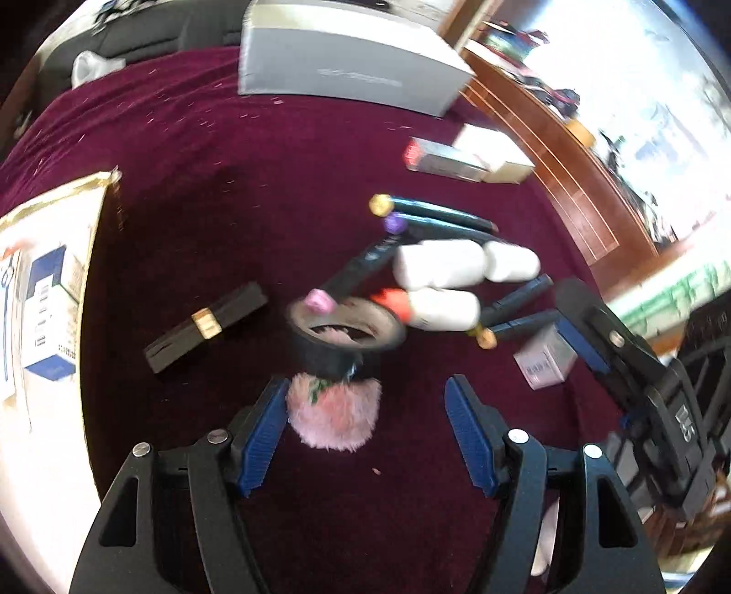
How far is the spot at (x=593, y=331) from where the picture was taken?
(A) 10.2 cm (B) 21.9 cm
A
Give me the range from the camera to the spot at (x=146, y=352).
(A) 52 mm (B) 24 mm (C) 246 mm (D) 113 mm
D
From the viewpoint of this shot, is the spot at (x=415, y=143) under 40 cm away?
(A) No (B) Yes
B
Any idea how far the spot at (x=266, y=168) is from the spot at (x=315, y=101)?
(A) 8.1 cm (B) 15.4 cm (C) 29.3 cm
B
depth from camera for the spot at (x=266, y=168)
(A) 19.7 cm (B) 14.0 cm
A
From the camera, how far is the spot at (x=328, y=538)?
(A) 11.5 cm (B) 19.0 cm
A
